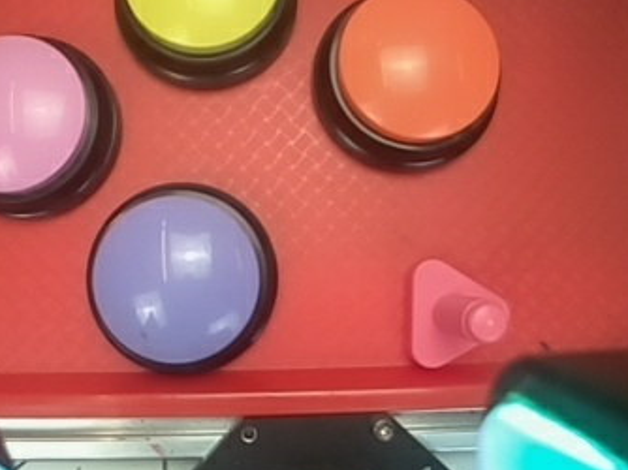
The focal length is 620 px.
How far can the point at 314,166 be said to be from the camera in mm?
303

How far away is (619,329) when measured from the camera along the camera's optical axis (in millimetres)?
310

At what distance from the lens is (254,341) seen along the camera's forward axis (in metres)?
0.275

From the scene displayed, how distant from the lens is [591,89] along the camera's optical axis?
32.2cm

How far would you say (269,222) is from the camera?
29.8 centimetres

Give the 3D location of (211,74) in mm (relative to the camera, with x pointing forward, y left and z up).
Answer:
(288, 48, 76)

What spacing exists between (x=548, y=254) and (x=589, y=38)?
0.378 ft

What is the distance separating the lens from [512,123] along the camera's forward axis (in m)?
0.315

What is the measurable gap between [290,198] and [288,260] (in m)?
0.030

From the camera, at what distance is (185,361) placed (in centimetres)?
25.6

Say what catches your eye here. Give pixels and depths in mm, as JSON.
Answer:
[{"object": "pink button", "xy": [12, 119], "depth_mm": 258}]

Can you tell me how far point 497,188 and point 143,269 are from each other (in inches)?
6.86

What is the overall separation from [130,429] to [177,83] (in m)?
0.168

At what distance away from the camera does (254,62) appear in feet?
0.954

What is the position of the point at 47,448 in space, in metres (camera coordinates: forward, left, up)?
(0.286, 0.127, -0.103)
